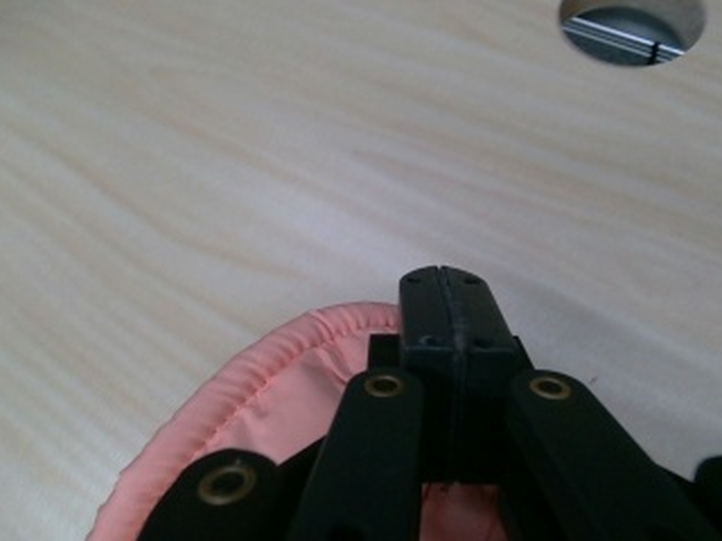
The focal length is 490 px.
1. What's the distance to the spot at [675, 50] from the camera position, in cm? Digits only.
17.0
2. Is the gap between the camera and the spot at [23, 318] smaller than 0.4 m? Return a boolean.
true
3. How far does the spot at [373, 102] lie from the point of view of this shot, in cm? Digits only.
18.3
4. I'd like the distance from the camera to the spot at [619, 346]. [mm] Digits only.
133
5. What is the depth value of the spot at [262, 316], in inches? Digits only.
6.3
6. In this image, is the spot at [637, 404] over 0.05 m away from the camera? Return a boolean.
true
